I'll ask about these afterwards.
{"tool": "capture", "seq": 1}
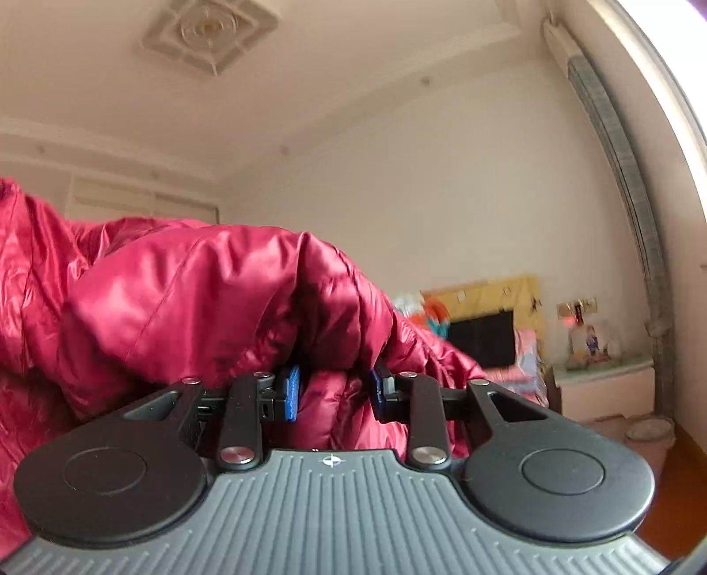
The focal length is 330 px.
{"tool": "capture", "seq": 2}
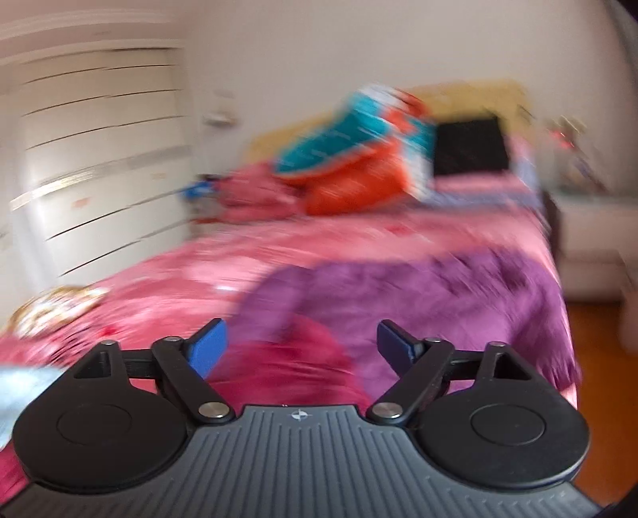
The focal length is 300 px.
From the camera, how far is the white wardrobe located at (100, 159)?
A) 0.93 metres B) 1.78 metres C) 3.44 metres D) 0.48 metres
B) 1.78 metres

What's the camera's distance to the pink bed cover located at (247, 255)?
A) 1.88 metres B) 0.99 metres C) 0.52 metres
B) 0.99 metres

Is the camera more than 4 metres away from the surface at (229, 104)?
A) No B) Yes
A) No

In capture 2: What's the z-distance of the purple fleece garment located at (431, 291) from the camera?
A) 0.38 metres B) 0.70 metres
A) 0.38 metres

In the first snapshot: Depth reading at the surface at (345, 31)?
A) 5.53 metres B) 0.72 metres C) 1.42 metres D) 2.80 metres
C) 1.42 metres

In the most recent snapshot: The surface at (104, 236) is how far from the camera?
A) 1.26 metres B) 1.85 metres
B) 1.85 metres

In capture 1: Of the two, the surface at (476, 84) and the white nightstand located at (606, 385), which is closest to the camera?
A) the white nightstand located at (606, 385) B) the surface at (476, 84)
A) the white nightstand located at (606, 385)

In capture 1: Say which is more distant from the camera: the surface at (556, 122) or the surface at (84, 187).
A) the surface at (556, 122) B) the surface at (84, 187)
B) the surface at (84, 187)

